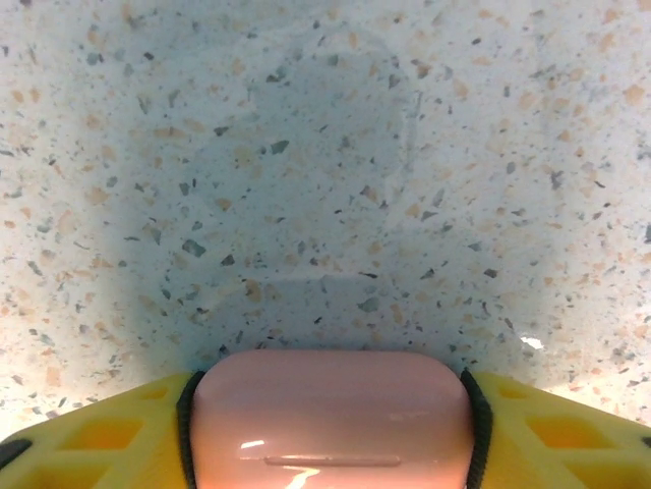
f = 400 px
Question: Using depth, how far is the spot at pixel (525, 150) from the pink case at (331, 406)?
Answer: 6.2 cm or so.

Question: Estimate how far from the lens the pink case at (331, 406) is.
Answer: I'd estimate 7.1 cm.

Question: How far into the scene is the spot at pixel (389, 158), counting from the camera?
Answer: Around 7.9 cm.

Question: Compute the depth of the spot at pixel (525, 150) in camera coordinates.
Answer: 7.9 cm or so.

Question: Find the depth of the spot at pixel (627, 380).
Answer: Approximately 9.5 cm.

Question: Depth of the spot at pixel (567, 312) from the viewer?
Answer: Depth: 9.0 cm.

